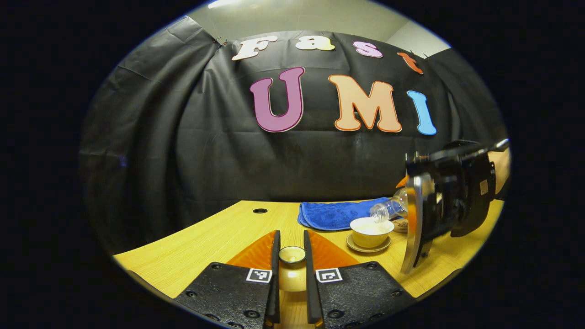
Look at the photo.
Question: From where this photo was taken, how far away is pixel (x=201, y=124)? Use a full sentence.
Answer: Along the camera's viewing axis, pixel (x=201, y=124) is 0.579 m out.

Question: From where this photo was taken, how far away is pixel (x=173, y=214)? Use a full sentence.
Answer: Along the camera's viewing axis, pixel (x=173, y=214) is 0.493 m out.

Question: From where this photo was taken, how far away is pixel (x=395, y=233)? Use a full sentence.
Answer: Along the camera's viewing axis, pixel (x=395, y=233) is 0.257 m out.

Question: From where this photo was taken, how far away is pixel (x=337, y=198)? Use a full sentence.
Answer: Along the camera's viewing axis, pixel (x=337, y=198) is 0.615 m out.

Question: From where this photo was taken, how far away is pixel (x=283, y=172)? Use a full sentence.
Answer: Along the camera's viewing axis, pixel (x=283, y=172) is 0.636 m out.

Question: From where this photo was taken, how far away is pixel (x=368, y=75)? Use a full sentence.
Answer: Along the camera's viewing axis, pixel (x=368, y=75) is 0.531 m out.

